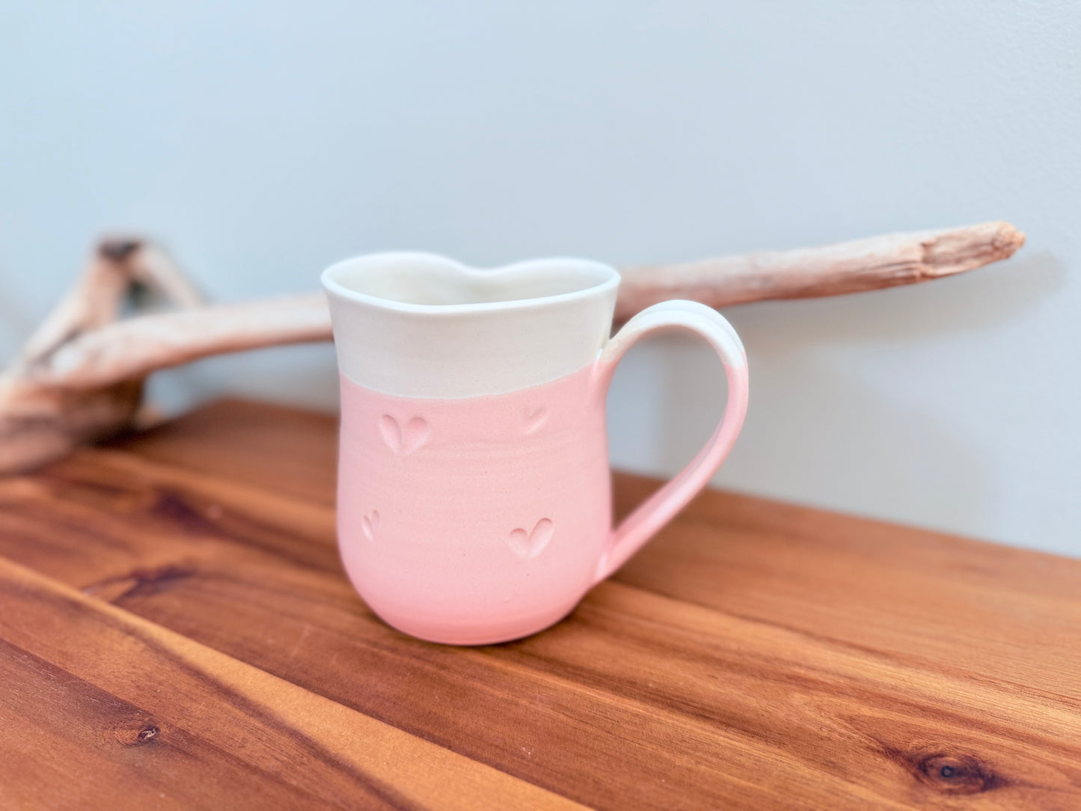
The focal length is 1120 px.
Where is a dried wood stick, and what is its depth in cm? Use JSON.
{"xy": [821, 268], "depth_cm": 37.4}
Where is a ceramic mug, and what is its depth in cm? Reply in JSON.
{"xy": [491, 438], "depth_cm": 32.3}
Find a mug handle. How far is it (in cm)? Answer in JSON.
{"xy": [712, 447], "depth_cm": 34.1}
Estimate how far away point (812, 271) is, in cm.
37.5
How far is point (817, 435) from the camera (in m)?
0.429
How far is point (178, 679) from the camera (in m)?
0.341
